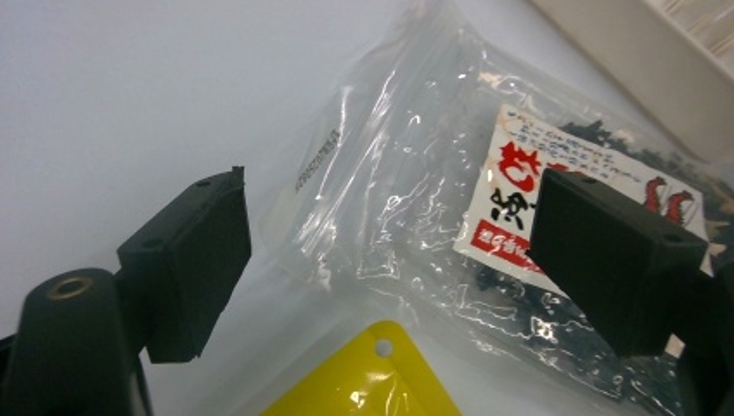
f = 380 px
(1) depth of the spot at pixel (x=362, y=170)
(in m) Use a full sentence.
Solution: The z-distance from the camera to the spot at pixel (x=362, y=170) is 0.187 m.
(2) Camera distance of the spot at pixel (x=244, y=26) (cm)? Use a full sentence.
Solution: From the lens, the spot at pixel (x=244, y=26) is about 20.4 cm away.
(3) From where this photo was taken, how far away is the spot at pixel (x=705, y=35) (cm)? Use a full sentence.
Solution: The distance from the camera to the spot at pixel (x=705, y=35) is 29.1 cm.
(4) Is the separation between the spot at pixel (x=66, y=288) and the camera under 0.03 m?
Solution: No.
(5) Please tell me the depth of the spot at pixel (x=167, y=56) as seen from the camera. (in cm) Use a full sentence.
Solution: Along the camera's viewing axis, the spot at pixel (x=167, y=56) is 18.4 cm out.
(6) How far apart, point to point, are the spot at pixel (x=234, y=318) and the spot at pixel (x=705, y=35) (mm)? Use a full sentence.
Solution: The segment joining the spot at pixel (x=234, y=318) and the spot at pixel (x=705, y=35) has a length of 390 mm.
